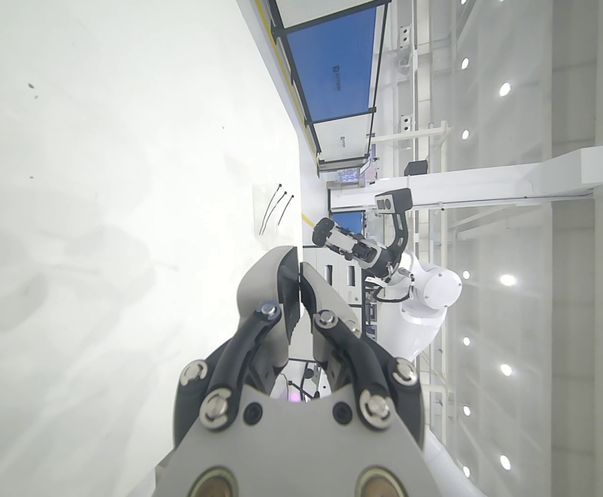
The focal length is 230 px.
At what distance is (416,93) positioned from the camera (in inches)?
155.55

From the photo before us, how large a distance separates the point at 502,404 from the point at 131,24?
16.067ft

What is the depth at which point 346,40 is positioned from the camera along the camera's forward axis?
188.6 centimetres

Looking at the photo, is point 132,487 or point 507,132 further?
point 507,132

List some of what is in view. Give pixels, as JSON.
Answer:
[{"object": "ties", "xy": [275, 209]}]

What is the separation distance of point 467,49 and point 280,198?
519.8 centimetres

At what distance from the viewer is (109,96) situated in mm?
152

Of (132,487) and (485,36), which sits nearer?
(132,487)

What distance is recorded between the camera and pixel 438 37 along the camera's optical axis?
3711 millimetres

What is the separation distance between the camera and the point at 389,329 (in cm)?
44.0

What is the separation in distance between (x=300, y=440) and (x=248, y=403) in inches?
0.69

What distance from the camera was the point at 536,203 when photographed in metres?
2.429

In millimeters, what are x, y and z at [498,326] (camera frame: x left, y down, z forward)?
(-3064, 965, 3176)

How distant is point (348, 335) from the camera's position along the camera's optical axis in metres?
0.077

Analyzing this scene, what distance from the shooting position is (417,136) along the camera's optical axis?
3.876 m

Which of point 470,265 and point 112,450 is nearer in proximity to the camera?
point 112,450

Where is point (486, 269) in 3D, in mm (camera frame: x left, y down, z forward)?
(-3081, 119, 3432)

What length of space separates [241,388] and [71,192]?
6.56 inches
